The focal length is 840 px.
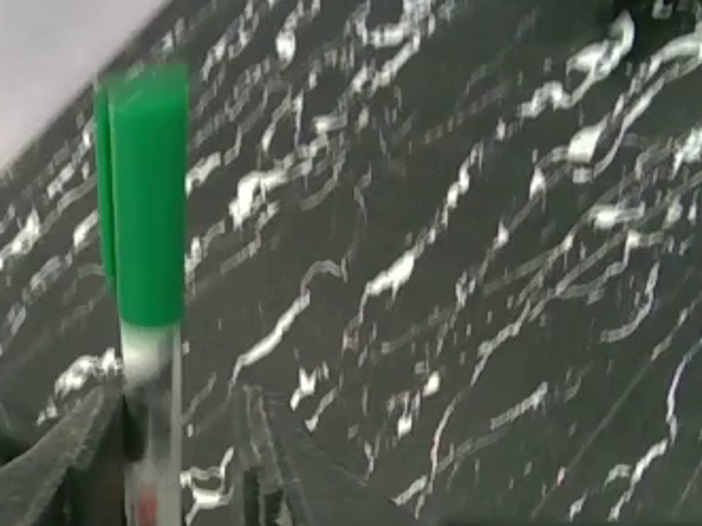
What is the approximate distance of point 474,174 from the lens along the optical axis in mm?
441

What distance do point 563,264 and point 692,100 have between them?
104 mm

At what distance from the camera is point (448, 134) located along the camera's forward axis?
0.47 meters

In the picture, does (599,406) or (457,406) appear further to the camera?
(457,406)

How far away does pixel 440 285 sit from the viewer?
1.326 ft

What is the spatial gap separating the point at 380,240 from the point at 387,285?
30 mm

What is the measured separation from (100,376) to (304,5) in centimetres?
31.2

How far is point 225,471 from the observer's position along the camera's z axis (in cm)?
38.2

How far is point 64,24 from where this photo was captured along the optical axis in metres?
0.68

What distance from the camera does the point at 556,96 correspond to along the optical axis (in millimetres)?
453

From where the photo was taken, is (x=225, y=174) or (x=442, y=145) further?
(x=225, y=174)

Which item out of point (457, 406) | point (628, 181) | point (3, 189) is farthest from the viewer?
point (3, 189)

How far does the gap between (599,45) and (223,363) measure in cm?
25.8

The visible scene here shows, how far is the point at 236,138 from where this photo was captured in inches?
21.37

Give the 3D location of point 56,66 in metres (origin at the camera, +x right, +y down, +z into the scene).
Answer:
(-0.247, -0.165, 0.682)

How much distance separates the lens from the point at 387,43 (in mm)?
542

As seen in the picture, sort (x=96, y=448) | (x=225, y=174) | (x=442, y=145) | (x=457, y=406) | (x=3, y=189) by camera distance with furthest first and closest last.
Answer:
(x=3, y=189), (x=225, y=174), (x=442, y=145), (x=457, y=406), (x=96, y=448)

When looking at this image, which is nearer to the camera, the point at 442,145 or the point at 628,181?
the point at 628,181

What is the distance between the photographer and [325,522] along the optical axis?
0.269 feet

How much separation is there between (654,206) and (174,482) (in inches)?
11.55

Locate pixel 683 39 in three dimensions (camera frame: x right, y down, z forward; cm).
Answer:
(16.1, -10.9, 44.3)

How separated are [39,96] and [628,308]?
0.51 meters

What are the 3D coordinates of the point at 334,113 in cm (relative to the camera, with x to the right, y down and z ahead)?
(-1.2, -9.1, 51.9)
